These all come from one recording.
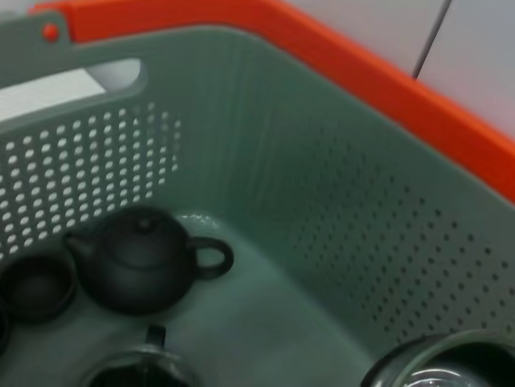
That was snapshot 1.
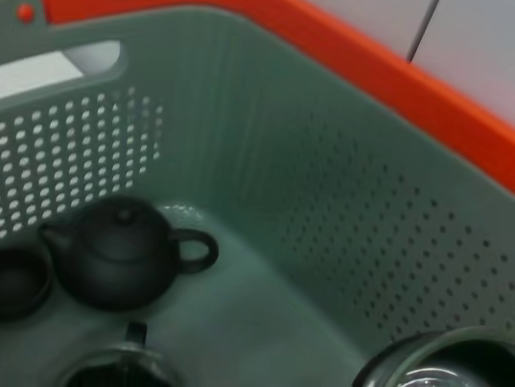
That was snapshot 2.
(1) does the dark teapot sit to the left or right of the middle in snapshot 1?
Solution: left
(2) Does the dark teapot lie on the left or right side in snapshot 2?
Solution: left
